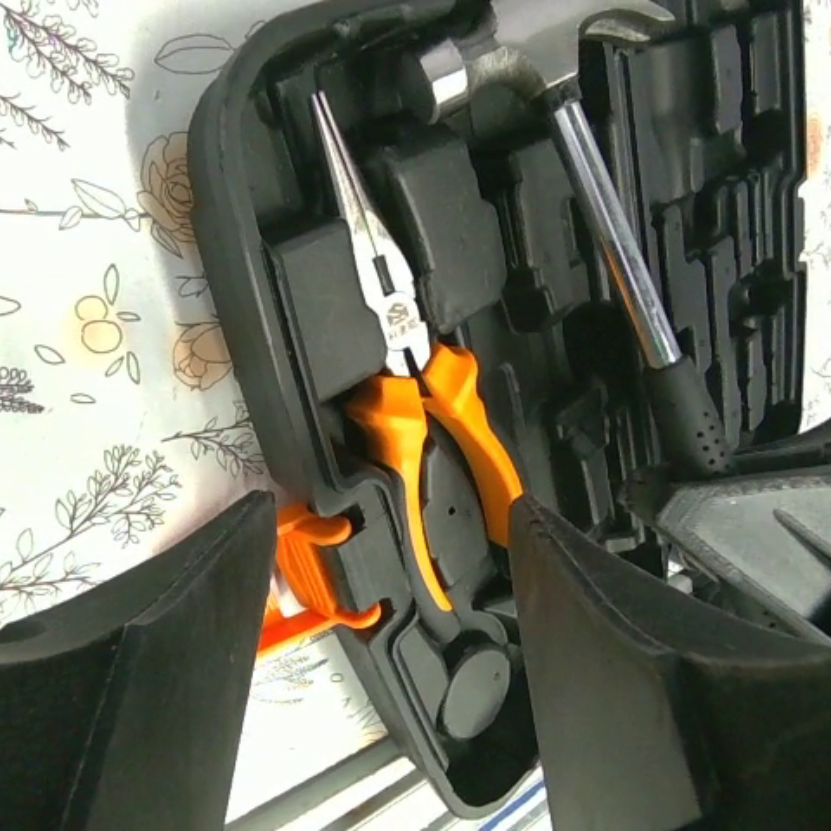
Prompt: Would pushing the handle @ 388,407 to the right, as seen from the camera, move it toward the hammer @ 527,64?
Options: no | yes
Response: yes

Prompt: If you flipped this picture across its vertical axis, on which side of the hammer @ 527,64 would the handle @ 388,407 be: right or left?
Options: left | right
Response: right

